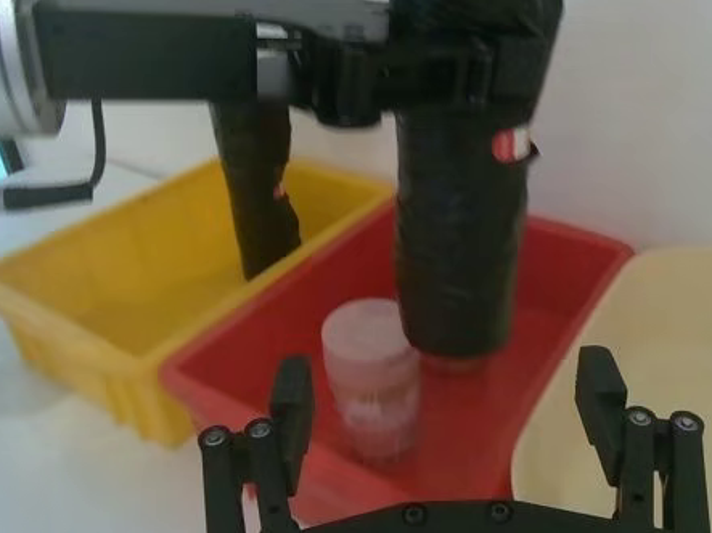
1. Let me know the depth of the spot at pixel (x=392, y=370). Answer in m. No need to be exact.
0.31 meters
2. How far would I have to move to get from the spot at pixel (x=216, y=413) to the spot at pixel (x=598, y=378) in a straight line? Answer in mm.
199 millimeters
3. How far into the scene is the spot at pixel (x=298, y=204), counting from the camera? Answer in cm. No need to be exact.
55 centimeters
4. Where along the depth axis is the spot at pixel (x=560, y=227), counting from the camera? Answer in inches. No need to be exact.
17 inches
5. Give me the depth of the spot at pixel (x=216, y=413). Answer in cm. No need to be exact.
31 centimeters
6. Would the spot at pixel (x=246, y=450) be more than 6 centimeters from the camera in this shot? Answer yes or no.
Yes
